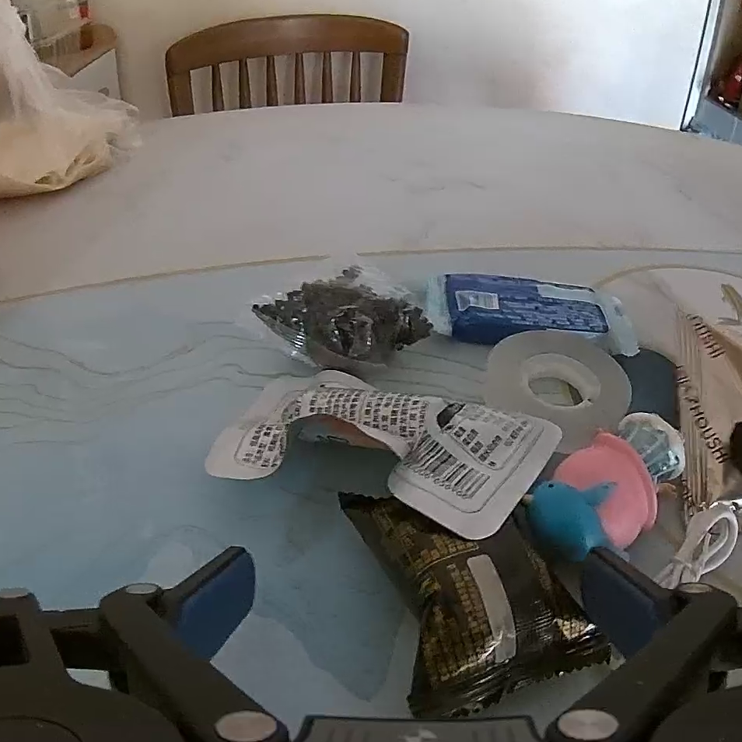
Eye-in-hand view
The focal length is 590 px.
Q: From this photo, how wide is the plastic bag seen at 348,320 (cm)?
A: 4.4 centimeters
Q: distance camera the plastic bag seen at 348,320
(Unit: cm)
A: 21.7 centimeters
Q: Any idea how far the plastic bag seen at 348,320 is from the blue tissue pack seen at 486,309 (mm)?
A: 64 millimeters
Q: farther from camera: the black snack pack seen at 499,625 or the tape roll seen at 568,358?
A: The tape roll
